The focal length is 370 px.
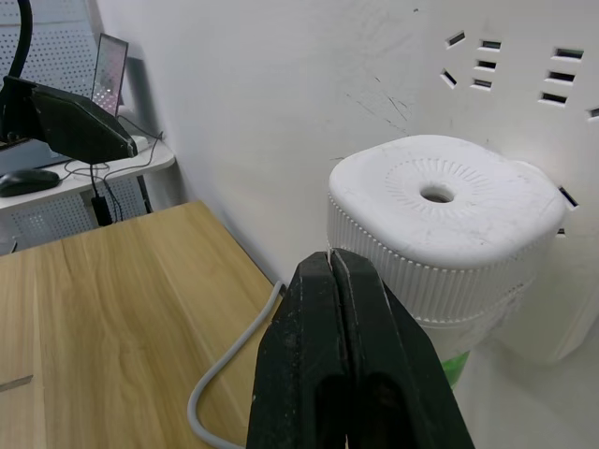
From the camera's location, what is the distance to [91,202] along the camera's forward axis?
2.815 ft

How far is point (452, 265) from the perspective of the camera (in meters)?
0.08

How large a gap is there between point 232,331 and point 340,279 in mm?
347

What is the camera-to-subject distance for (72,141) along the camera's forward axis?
0.16 m

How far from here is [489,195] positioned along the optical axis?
101mm

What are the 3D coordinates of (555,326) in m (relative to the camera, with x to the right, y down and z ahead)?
(0.095, 0.039, 0.135)

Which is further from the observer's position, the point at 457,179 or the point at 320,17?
the point at 320,17

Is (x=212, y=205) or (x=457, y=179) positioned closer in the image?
(x=457, y=179)

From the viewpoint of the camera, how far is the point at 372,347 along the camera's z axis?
61mm

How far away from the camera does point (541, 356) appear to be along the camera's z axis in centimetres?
14.3

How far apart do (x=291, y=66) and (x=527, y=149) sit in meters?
0.21

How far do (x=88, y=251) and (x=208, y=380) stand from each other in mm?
315

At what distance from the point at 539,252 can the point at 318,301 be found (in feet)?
0.20

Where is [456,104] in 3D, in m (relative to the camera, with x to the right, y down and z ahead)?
(0.057, -0.044, 0.135)

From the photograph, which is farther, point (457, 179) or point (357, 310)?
point (457, 179)

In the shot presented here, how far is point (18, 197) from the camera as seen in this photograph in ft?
2.54

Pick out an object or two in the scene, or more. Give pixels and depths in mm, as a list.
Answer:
- mouse [28,181]: 776 mm

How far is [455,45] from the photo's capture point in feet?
0.42
